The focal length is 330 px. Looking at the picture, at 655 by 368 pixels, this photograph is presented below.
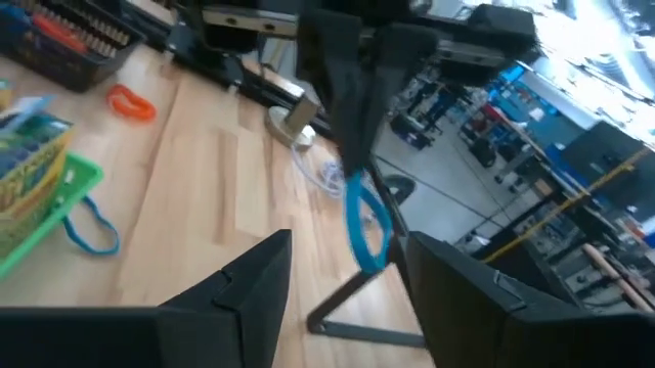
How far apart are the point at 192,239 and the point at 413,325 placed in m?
0.299

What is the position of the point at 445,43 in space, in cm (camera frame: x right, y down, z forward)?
(6.9, -8.1, 18.7)

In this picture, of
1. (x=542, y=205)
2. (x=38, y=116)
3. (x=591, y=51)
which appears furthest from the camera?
(x=591, y=51)

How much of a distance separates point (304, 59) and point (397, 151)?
3.687m

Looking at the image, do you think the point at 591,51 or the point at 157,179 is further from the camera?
the point at 591,51

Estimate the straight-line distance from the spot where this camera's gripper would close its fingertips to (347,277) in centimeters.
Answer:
32.3

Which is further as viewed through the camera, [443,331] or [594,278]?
[594,278]

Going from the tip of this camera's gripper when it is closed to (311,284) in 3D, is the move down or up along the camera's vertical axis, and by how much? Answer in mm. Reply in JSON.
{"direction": "down", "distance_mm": 92}

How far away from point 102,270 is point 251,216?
16.3 cm

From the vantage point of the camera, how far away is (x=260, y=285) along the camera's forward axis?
2.71 inches

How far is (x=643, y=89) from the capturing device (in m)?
3.720

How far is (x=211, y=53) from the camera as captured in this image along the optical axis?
549mm

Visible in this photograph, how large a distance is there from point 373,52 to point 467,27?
0.179ft

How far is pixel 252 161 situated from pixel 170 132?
11.1 cm

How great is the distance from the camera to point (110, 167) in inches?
12.20

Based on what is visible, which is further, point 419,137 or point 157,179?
point 419,137

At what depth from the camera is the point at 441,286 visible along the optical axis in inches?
3.18

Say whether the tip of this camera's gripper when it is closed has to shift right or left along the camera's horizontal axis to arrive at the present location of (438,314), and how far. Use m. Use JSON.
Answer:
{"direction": "right", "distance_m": 0.018}

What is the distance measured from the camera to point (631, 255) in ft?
7.153

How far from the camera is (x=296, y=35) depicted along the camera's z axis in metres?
0.184

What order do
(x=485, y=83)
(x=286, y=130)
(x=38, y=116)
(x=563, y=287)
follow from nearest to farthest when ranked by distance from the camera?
(x=38, y=116)
(x=485, y=83)
(x=286, y=130)
(x=563, y=287)

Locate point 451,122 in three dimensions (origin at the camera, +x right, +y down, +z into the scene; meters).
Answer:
(1.917, -0.961, 4.988)

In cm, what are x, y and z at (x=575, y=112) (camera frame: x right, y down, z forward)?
(308.7, -89.7, 403.6)

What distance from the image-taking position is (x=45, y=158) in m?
0.180

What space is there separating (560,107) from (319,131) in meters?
4.663

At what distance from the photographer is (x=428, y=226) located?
2883 millimetres

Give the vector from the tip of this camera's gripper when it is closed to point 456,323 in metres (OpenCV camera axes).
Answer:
(0.019, 0.013, -0.035)
